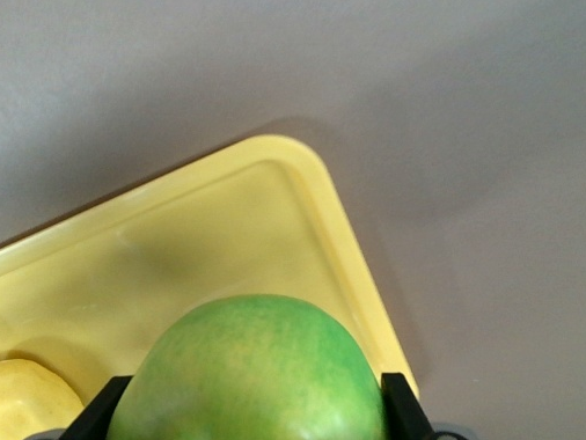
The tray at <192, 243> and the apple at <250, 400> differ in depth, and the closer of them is the apple.
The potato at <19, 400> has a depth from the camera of 13 inches.
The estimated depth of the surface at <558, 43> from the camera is 10 inches.
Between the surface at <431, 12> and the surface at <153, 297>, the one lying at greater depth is the surface at <153, 297>.
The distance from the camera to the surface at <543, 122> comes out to 11 inches.
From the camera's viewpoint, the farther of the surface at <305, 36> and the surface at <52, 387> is the surface at <52, 387>.
